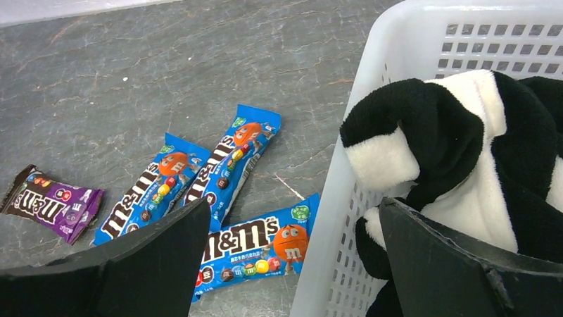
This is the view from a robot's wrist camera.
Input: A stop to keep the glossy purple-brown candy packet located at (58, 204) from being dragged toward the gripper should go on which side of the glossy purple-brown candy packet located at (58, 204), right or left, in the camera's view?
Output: right
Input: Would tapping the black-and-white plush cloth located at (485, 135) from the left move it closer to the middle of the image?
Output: no
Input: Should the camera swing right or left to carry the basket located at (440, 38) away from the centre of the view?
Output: left
